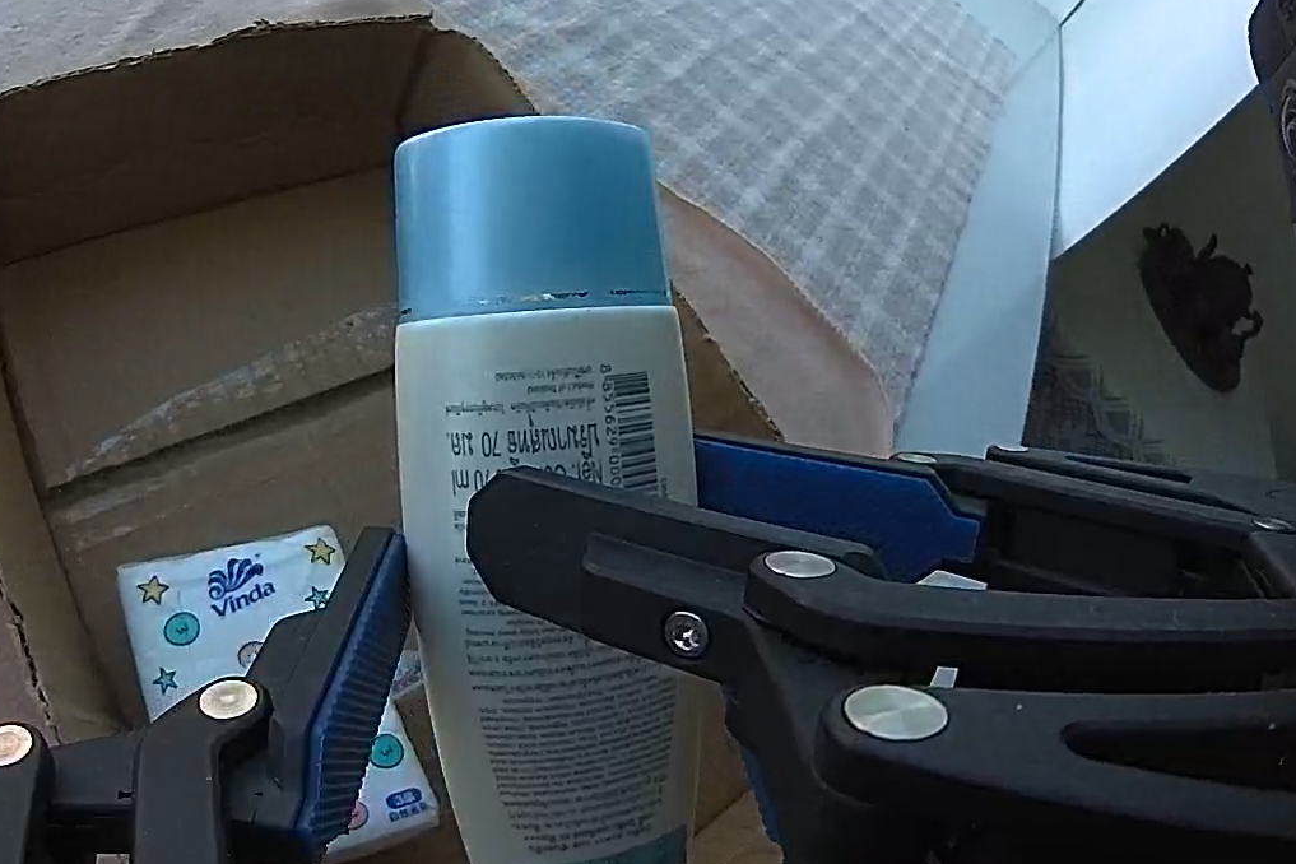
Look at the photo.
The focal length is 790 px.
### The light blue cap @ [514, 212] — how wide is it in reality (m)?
~0.041 metres

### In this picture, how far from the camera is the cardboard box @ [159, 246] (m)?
~0.225 metres

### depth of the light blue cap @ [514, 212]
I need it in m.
~0.114 metres

